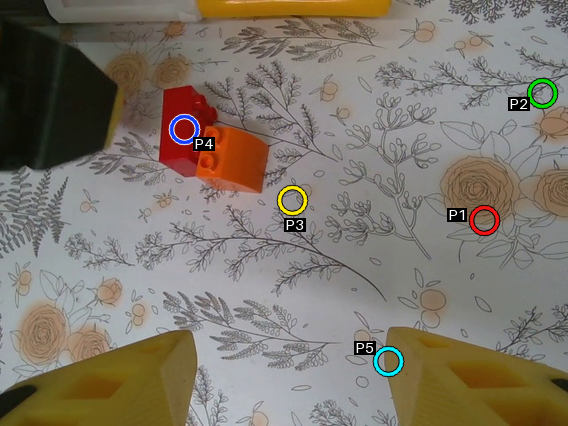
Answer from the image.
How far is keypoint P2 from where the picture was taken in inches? The depth is 7.6 in.
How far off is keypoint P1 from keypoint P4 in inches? Approximately 6.9 in.
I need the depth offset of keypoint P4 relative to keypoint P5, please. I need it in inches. Keypoint P4 sits 4.4 in further back.
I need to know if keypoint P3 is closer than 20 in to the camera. Yes
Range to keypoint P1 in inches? Depth: 7.3 in.
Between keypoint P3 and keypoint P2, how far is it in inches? About 6.0 in, straight-line.
